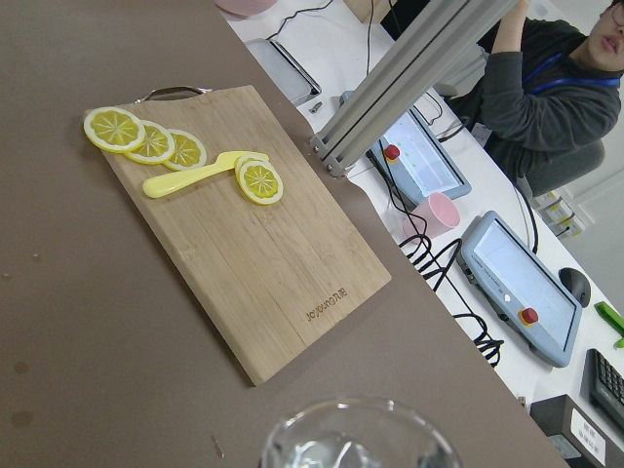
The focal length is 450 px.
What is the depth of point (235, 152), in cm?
53.6
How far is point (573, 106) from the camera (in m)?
1.23
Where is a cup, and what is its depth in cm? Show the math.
Position in the image: (441, 214)
Edges: (404, 230), (454, 204)
Apparent size = √((454 − 404)² + (230 − 204)²) = 56 px
Real size ≈ 10.2 cm
Distance = focal length × real size / apparent size = 450 × 10.2 / 56 = 82.0 cm
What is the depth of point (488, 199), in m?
1.08
